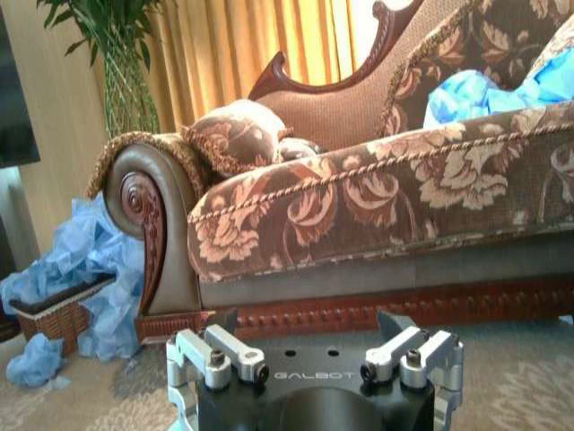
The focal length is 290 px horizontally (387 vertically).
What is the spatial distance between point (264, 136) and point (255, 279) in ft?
1.288

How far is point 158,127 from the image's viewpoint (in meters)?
2.205

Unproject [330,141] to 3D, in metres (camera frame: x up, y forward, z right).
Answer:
(0.315, 1.557, 0.217)

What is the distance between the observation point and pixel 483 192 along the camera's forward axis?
0.663 metres

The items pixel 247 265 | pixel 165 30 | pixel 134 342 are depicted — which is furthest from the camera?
pixel 165 30

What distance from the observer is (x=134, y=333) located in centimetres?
116.6

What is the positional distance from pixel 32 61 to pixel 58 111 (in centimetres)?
27.3

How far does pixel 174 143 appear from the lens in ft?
3.110

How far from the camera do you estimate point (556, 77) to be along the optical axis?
2.609 ft

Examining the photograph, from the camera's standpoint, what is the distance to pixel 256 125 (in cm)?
105.0

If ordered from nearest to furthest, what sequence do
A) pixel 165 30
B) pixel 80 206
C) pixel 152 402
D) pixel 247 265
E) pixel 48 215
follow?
pixel 247 265
pixel 152 402
pixel 80 206
pixel 48 215
pixel 165 30

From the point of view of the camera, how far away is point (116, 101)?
1.840 m

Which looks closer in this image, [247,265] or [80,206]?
[247,265]

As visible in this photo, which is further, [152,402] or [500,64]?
[500,64]

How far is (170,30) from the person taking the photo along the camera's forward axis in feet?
8.025

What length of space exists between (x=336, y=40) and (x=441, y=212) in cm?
172.4

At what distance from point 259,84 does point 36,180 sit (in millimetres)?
1649

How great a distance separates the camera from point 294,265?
79.3cm

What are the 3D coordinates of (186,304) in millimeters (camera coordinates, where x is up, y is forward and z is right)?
(-211, 978, -344)

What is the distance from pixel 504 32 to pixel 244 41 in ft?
5.706

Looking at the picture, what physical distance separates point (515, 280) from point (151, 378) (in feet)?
3.749

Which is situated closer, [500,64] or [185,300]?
[185,300]

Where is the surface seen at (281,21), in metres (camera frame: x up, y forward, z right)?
(1.133, 2.222, -0.065)
